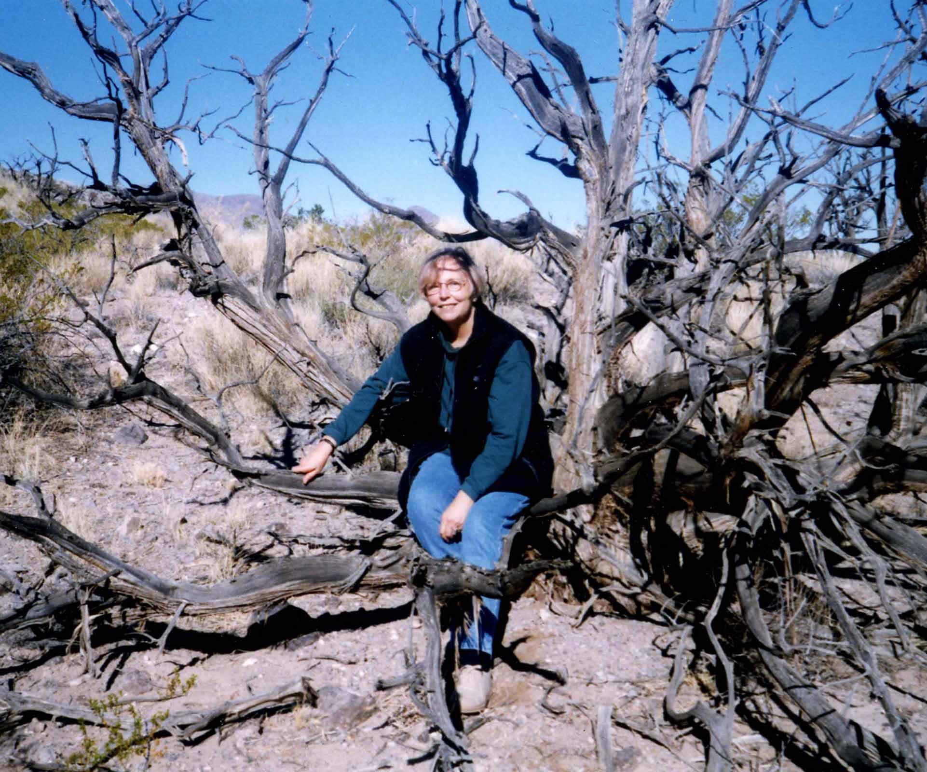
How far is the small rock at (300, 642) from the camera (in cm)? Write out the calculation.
Edge pixels: (284, 647), (321, 634)
Actual size ≈ 19.7 cm
Size in pixels = sqrt((321 - 284)^2 + (647 - 634)^2) = 39 px
Focal length ≈ 620 px
Distance from the camera = focal length * actual size / size in pixels = 620 * 19.7 / 39 = 313.2 cm
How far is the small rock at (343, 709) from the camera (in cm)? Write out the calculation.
Edge pixels: (317, 707), (377, 707)
Actual size ≈ 25.1 cm
Size in pixels = 377 - 317 = 60 px
Distance from the camera = focal length * actual size / size in pixels = 620 * 25.1 / 60 = 259.4 cm
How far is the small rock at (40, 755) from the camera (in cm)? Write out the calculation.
Edge pixels: (26, 761), (59, 761)
Actual size ≈ 12.8 cm
Size in pixels = 59 - 26 = 33 px
Distance from the camera = focal length * actual size / size in pixels = 620 * 12.8 / 33 = 240.5 cm
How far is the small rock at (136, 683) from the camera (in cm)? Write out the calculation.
Edge pixels: (118, 683), (153, 683)
Actual size ≈ 15.7 cm
Size in pixels = 153 - 118 = 35 px
Distance from the camera = focal length * actual size / size in pixels = 620 * 15.7 / 35 = 278.1 cm
